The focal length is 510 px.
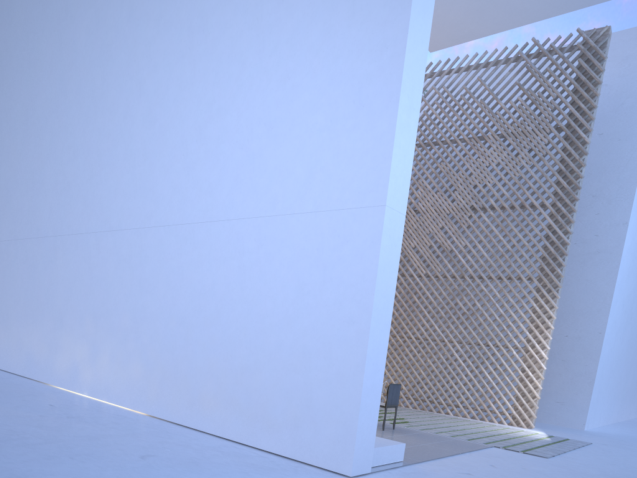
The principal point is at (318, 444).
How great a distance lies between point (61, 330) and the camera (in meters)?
4.77

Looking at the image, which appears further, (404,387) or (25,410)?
(404,387)

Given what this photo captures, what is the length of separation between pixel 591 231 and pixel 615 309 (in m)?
1.00

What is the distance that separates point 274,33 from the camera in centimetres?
287

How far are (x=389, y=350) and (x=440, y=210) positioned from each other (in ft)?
7.74

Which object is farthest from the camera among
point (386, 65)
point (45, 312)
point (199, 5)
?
point (45, 312)

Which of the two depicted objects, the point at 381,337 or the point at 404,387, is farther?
the point at 404,387

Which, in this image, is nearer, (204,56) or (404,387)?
(204,56)

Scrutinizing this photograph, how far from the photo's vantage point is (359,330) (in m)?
2.66

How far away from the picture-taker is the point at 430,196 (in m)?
6.30

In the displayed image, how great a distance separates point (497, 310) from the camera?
606 centimetres

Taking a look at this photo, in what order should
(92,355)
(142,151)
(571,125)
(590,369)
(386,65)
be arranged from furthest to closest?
(590,369) > (571,125) > (92,355) > (142,151) > (386,65)

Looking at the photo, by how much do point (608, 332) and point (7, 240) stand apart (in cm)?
700

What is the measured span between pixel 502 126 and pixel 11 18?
5.13 m

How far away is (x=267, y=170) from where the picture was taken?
298 centimetres

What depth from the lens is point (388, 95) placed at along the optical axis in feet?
8.03

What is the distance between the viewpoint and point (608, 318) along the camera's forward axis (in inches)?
246

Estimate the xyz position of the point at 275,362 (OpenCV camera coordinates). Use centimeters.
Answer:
(-25, -49, 306)

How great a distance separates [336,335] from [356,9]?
5.16 ft

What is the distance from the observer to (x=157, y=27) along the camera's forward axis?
3.52 meters

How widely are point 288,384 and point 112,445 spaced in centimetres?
106

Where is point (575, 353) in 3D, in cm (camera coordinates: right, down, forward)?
(326, -116, 649)

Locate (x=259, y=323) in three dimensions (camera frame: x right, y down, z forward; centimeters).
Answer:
(-36, -74, 312)
